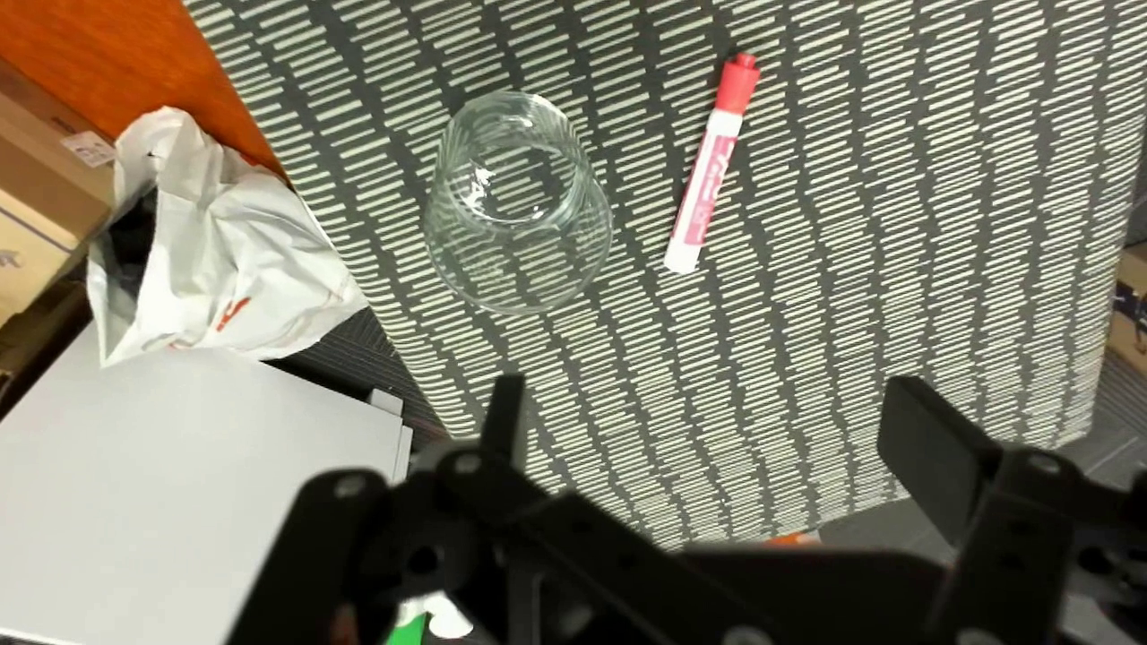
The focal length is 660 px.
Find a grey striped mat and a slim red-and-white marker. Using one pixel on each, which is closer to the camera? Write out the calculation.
Grey striped mat: pixel (762, 322), depth ≈ 43.2 cm
Slim red-and-white marker: pixel (712, 166), depth ≈ 35.0 cm
Depths: 35.0 < 43.2
Closer: slim red-and-white marker
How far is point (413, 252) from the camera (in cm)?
37.4
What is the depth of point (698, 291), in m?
0.412
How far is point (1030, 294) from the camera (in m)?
0.450
